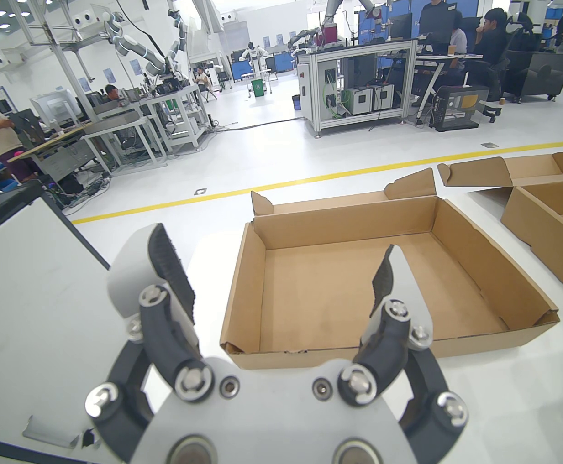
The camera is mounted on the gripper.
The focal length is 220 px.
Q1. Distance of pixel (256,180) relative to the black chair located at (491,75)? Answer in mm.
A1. Close to 2808mm.

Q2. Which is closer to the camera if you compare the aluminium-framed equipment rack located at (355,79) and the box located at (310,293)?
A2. The box is nearer.

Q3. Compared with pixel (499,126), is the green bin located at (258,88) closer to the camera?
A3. nope

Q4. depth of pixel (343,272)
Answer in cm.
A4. Roughly 34cm.

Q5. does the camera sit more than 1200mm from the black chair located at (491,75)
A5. yep

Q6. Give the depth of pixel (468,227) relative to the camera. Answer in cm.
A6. Estimated at 29cm.

